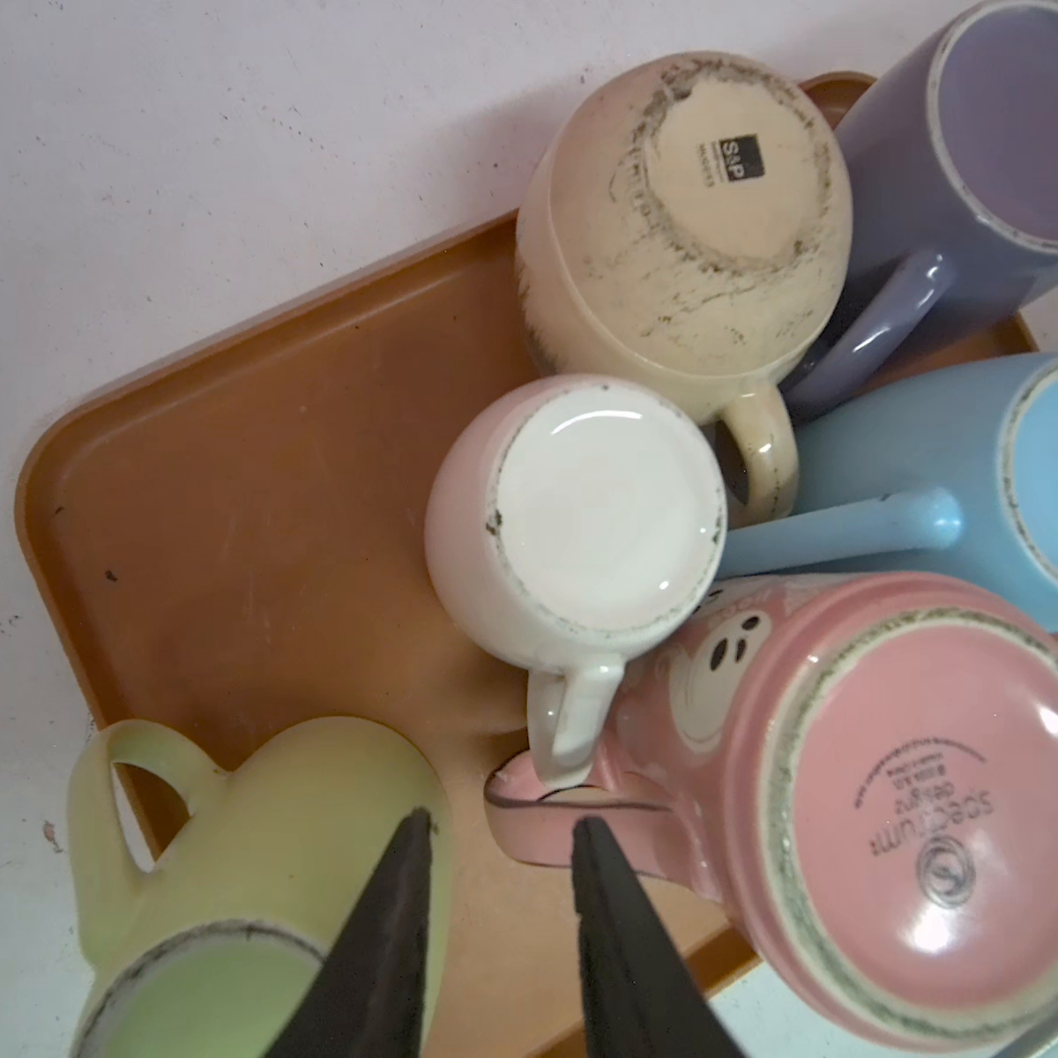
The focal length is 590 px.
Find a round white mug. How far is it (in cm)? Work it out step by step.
Location: (592, 522)
Edge pixels: (434, 482), (668, 635)
Size in pixels = √((668 − 434)² + (635 − 482)²) = 280 px
Physical size ≈ 6.2 cm
Depth = focal length × physical size ÷ size in pixels = 590 × 6.2 ÷ 280 = 13.1 cm
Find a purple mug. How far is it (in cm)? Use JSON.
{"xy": [1025, 137], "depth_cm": 16.6}
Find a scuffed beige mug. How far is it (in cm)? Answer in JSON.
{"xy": [684, 210], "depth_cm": 15.1}
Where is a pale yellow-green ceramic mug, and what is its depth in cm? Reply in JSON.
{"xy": [272, 824], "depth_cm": 13.7}
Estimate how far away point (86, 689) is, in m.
0.195
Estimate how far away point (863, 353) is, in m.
0.185
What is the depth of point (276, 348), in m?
0.220
